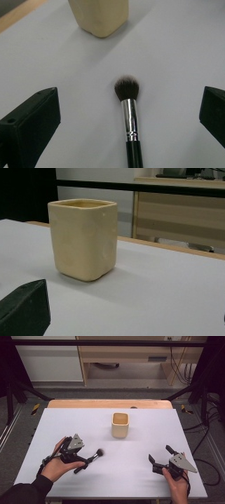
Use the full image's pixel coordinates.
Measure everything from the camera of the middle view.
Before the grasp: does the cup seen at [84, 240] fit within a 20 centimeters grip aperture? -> yes
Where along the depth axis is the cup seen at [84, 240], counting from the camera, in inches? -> 10.1 inches from the camera.
